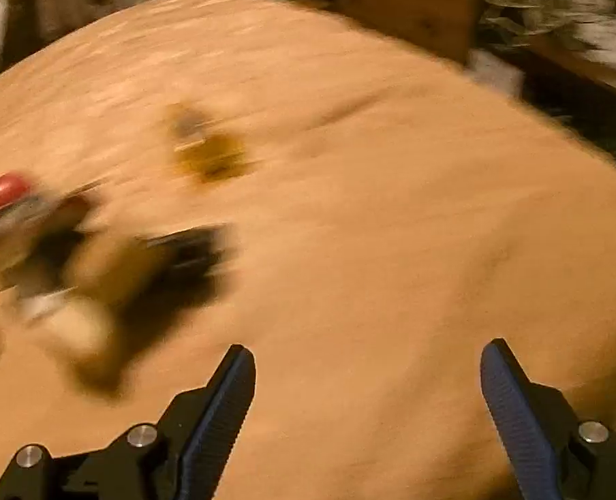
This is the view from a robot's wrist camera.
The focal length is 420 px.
**Question:** Quick one: depth of the surface at [392, 166]? Use cm. Number only.
**Answer:** 29.0

**Question:** How far away does the surface at [37, 142] sit from the point where this was shot? Use cm. Number only.
**Answer:** 46.7

**Question:** I need to know: is the surface at [587, 450] nearer the camera than the surface at [71, 114] is?
**Answer:** yes

**Question:** Quick one: depth of the surface at [556, 319]? Use cm. Number only.
**Answer:** 19.2

**Question:** At what distance from the camera does the surface at [556, 189] appear? Use cm. Number only.
**Answer:** 24.9

